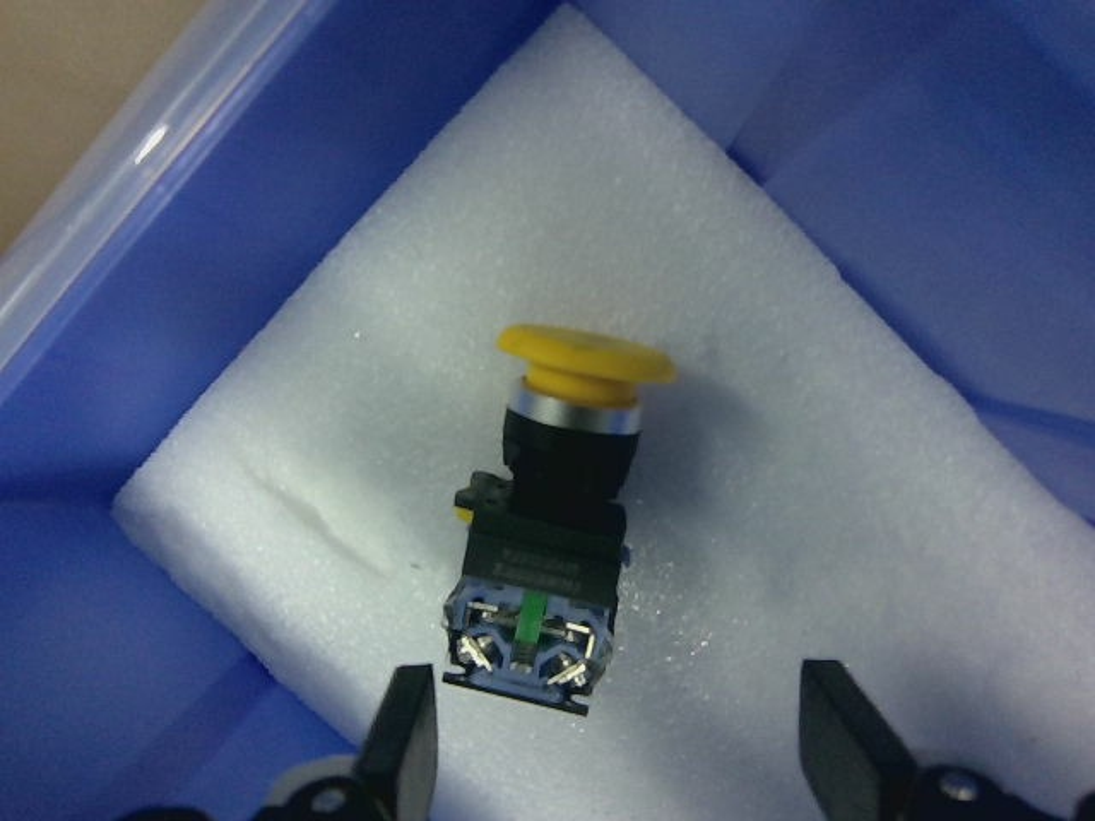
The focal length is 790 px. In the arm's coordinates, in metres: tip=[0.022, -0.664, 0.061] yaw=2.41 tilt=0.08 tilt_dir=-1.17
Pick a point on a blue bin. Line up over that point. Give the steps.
Blue bin: pixel (921, 132)
Going straight down, the gripper lands at: (614, 638)
Offset right in the picture: about 0.042 m
Offset up in the picture: about 0.098 m
Picture right, in the arm's axes = (cos(yaw), sin(yaw)) = (cos(2.41), sin(2.41)) = (-0.744, 0.668)
Picture up, in the arm's axes = (-sin(yaw), cos(yaw)) = (-0.668, -0.744)
Move = offset right * picture right + offset up * picture up = 0.042 * (-0.744, 0.668) + 0.098 * (-0.668, -0.744) = (-0.097, -0.045) m
New position = tip + move = (0.022, -0.664) + (-0.097, -0.045) = (-0.075, -0.709) m
Distance to move = sqrt((-0.097)^2 + (-0.045)^2) = 0.107 m
Lined up before the move (within 0.02 m)? 0.107 >= 0.02, so no
